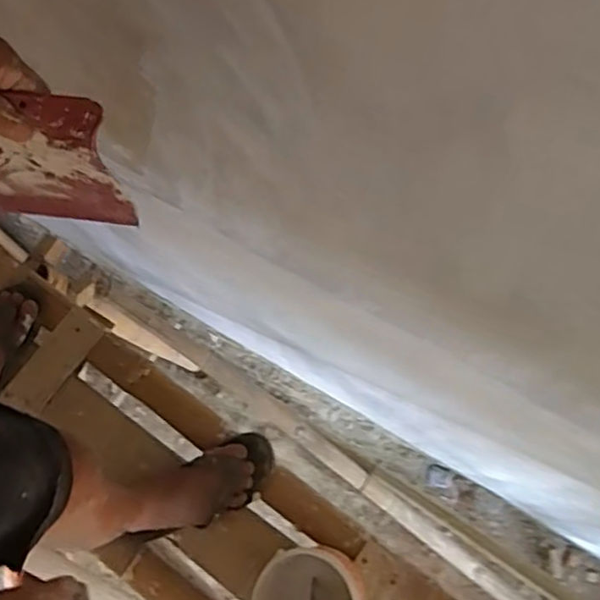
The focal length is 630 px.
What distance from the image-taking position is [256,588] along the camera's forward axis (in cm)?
97.9

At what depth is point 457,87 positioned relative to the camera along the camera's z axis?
0.476 metres

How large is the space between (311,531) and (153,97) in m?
0.739

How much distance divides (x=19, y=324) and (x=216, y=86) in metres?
0.678

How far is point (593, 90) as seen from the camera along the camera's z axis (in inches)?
16.01

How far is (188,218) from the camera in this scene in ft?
4.300

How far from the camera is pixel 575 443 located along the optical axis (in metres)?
1.256

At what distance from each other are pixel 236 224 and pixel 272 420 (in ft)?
2.569

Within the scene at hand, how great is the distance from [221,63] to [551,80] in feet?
1.163

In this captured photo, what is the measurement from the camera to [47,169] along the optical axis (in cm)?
54.6

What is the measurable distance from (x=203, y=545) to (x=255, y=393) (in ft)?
2.275

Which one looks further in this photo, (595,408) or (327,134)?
(595,408)

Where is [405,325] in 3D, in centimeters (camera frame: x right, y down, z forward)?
(19.4, 4.3, 118.1)

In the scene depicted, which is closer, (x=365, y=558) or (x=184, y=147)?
(x=184, y=147)

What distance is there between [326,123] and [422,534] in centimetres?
165.2

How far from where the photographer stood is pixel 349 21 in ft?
1.551

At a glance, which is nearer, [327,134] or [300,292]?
[327,134]

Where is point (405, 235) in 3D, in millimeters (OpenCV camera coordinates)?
(133, -83, 801)

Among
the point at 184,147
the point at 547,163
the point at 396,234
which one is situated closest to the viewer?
the point at 547,163

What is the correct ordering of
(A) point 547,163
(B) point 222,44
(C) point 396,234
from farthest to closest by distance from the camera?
(C) point 396,234 → (B) point 222,44 → (A) point 547,163

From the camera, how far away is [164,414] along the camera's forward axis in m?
1.156

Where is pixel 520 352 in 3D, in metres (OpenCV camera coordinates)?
(0.333, 0.076, 0.980)

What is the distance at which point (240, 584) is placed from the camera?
1.099 metres
